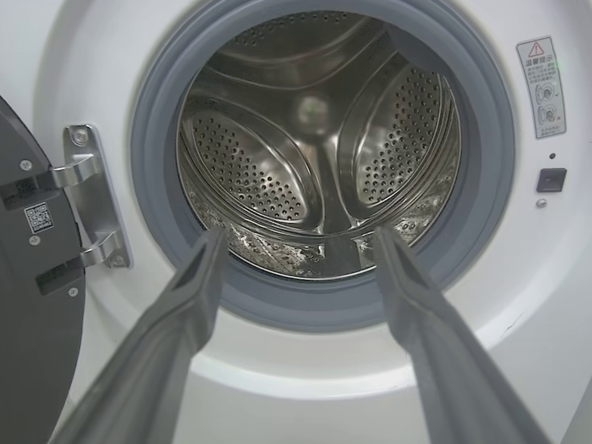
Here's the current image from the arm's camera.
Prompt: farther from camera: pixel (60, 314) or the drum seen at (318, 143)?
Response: drum seen at (318, 143)

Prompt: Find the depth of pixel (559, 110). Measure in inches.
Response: 11.8

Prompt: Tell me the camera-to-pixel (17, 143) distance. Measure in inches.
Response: 10.5

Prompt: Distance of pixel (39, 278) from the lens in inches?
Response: 11.7

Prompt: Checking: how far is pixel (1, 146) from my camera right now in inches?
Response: 10.2

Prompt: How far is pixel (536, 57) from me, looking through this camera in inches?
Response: 11.1

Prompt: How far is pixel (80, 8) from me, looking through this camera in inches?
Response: 10.8

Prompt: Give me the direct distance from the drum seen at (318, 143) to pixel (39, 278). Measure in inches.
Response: 21.6

